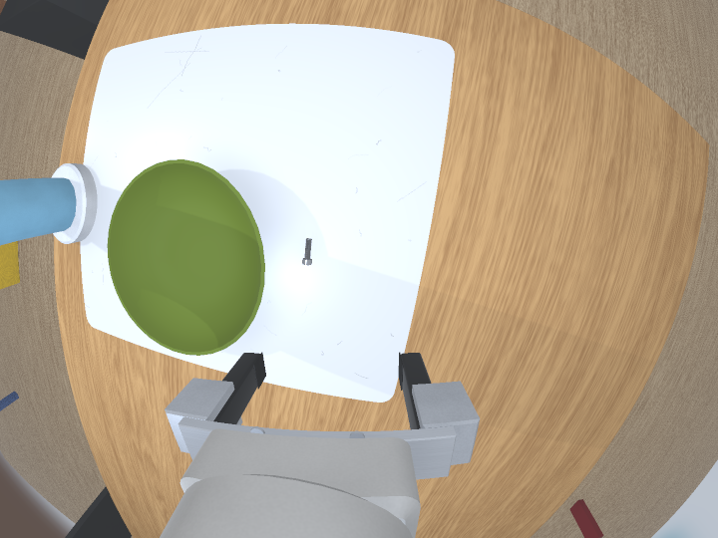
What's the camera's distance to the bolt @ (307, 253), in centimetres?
Around 24.2 centimetres
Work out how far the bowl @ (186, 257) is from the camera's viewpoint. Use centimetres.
Around 25.0 centimetres
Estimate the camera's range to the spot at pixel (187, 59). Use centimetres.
Around 21.3 centimetres
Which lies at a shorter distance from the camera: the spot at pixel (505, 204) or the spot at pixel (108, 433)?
The spot at pixel (505, 204)
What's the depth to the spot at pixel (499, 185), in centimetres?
Around 23.0 centimetres
